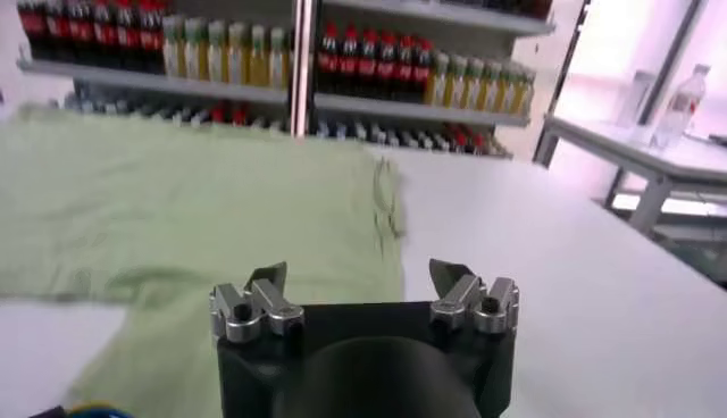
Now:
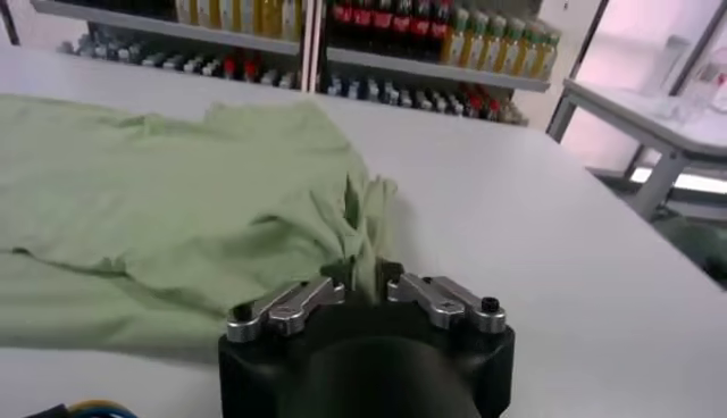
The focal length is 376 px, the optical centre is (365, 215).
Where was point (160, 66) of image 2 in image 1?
[148, 117]
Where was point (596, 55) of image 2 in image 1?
[570, 91]
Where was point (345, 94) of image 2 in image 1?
[334, 137]
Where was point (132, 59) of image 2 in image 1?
[119, 113]
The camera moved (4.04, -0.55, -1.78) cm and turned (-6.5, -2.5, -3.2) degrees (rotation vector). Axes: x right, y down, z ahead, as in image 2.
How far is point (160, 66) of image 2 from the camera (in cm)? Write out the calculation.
In image 1: (148, 117)
Lens distortion: small
Corrected for the turn = (148, 117) rotated by (6.5, 2.5, 3.2) degrees = (169, 61)
Shift in x = 169 - 160 = 9 px, too small to triangulate
Depth by eye: about 145.1 cm
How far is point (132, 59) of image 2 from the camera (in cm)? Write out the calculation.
In image 1: (119, 113)
Lens distortion: small
Corrected for the turn = (119, 113) rotated by (6.5, 2.5, 3.2) degrees = (140, 56)
Shift in x = 140 - 132 = 8 px, too small to triangulate
Depth by eye: about 139.2 cm
